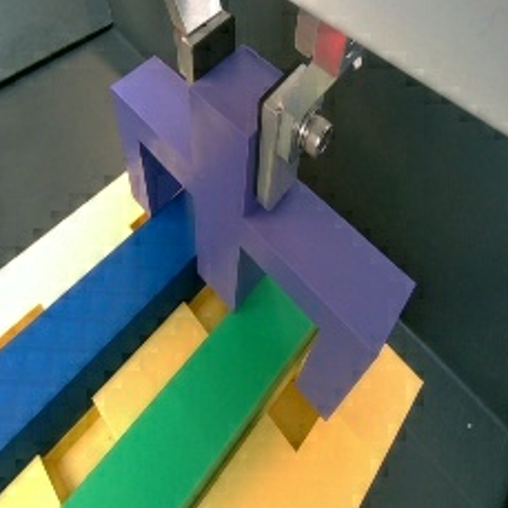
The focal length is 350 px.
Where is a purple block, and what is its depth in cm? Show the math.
Position in the image: (205, 134)
Endpoints: (149, 63), (380, 344)
Apparent size = √((380 − 149)² + (344 − 63)²) = 364 px
Real size ≈ 15.8 cm
Depth = focal length × real size / apparent size = 350 × 15.8 / 364 = 15.2 cm
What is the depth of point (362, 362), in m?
0.13
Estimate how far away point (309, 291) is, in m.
0.14
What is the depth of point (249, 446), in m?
0.19
